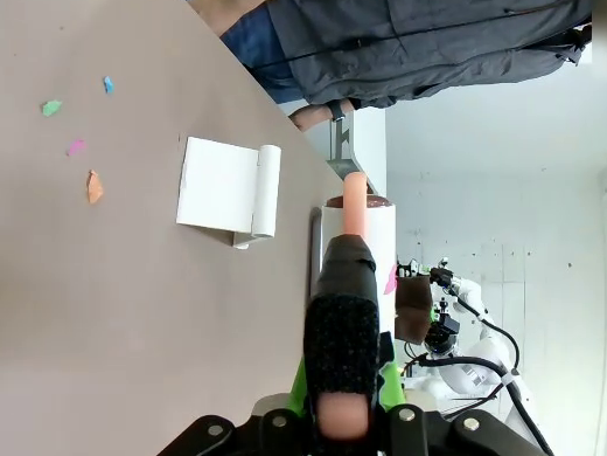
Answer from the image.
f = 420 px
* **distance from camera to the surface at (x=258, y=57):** 783 mm
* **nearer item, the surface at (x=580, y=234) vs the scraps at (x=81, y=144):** the scraps at (x=81, y=144)
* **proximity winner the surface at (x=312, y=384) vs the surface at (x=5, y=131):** the surface at (x=312, y=384)
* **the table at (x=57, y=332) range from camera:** 294 mm
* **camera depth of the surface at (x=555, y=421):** 3090 mm
